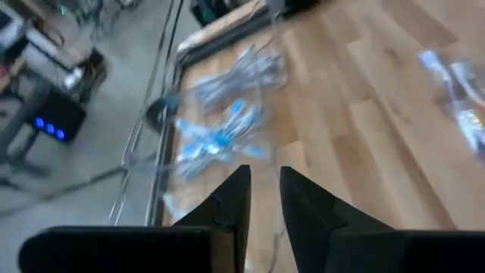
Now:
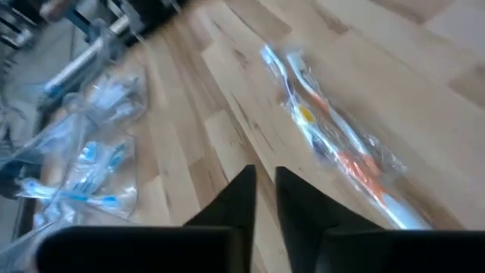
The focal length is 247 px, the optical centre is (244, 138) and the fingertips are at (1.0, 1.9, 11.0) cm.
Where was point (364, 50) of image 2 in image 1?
out of view
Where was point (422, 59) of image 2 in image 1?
out of view
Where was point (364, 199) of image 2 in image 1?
out of view
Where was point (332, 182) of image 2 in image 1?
out of view
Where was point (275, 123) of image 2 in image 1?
[430, 122]
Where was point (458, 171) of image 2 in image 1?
out of view
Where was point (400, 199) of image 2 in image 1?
out of view
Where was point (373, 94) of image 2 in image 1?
out of view
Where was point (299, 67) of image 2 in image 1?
[467, 77]
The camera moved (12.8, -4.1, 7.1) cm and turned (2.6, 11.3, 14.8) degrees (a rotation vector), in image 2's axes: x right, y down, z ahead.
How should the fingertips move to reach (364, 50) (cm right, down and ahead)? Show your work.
Same point in image 1: out of view, so can't triangulate
Depth ≈ 27.8 cm
Right of the camera ≈ 13.7 cm
Down from the camera ≈ -10.1 cm
Offset = (right, down, depth) − fingertips = (13.7, -10.1, 27.8) − (1.0, 1.9, 11.0) = (12.7, -12.0, 16.8) cm
Between the fingers? no
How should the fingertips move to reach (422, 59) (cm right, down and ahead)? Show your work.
Same point in image 1: out of view, so can't triangulate
Depth ≈ 24.0 cm
Right of the camera ≈ 17.6 cm
Down from the camera ≈ -7.8 cm
Offset = (right, down, depth) − fingertips = (17.6, -7.8, 24.0) − (1.0, 1.9, 11.0) = (16.6, -9.7, 13.0) cm
Between the fingers? no
